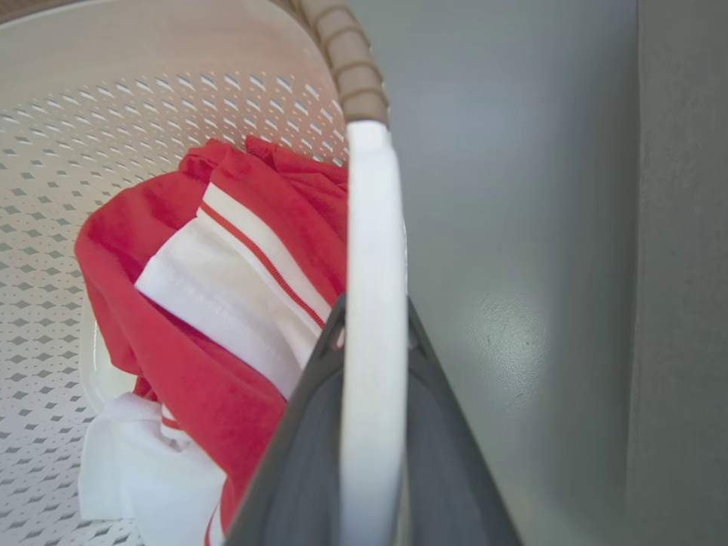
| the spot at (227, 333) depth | 14.4 centimeters |
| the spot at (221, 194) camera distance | 15.4 centimeters |
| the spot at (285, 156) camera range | 17.7 centimeters |
